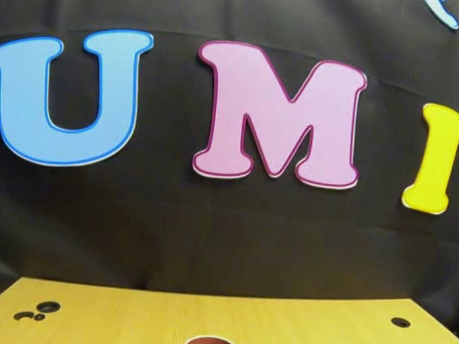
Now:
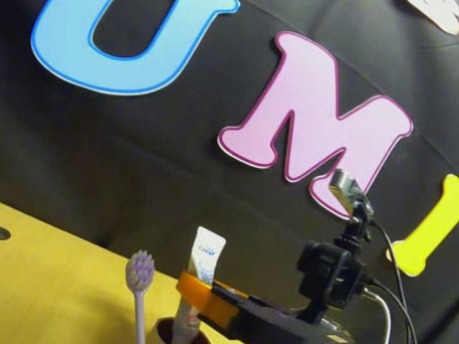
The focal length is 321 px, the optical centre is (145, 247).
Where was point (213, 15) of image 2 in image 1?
[136, 57]
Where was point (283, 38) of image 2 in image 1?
[206, 51]
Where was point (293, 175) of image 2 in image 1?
[275, 170]
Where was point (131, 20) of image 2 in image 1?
[73, 91]
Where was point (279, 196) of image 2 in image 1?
[272, 193]
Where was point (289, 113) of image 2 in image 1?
[244, 116]
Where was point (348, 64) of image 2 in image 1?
[274, 47]
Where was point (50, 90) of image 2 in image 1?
[39, 174]
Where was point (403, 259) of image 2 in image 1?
[422, 201]
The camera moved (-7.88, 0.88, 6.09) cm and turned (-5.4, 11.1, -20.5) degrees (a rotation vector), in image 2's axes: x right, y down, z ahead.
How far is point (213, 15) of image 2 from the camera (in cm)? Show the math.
Same point in image 1: (136, 57)
Lens distortion: too large to triangulate
Depth by eye: about 39.3 cm
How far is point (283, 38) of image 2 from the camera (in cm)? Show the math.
Same point in image 1: (206, 51)
Lens distortion: too large to triangulate
Depth by eye: about 40.5 cm
